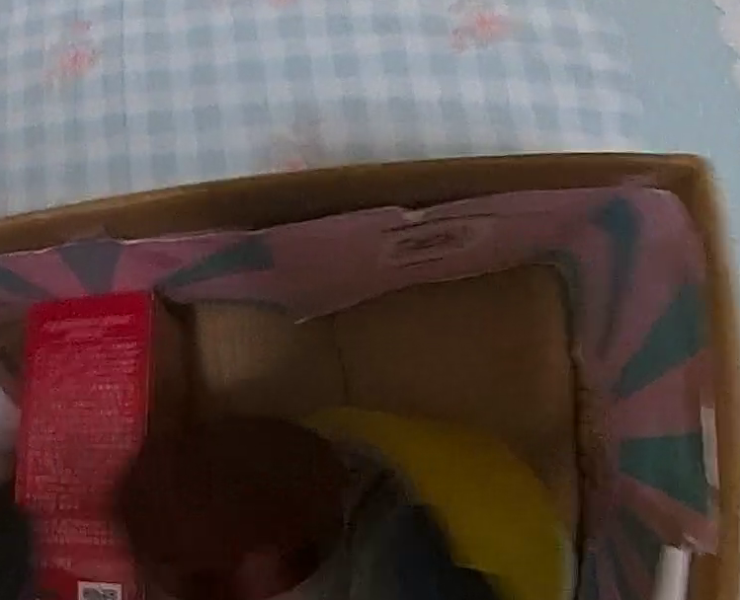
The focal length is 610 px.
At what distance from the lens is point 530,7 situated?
0.678 ft

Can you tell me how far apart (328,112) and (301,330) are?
7.4cm

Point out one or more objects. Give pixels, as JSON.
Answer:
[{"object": "red-lidded tin", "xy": [238, 524]}]

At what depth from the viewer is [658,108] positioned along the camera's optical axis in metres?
0.20

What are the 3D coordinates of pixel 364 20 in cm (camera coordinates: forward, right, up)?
(20.5, 0.3, 10.0)

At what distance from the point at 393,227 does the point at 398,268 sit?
34 millimetres

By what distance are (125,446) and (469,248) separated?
10.2 cm

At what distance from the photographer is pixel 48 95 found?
201 mm

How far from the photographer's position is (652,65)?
0.21 metres

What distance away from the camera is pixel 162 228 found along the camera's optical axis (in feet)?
0.37

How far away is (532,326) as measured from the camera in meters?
0.19

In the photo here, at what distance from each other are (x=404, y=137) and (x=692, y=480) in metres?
0.14

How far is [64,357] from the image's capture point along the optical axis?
15.0 cm

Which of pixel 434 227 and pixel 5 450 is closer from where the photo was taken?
pixel 434 227

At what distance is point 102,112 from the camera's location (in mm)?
201

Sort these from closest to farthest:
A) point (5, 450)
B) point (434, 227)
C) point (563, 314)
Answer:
point (434, 227) < point (5, 450) < point (563, 314)

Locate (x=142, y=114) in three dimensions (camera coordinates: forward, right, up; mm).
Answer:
(201, -78, 68)

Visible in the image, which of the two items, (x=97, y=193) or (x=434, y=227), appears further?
(x=97, y=193)
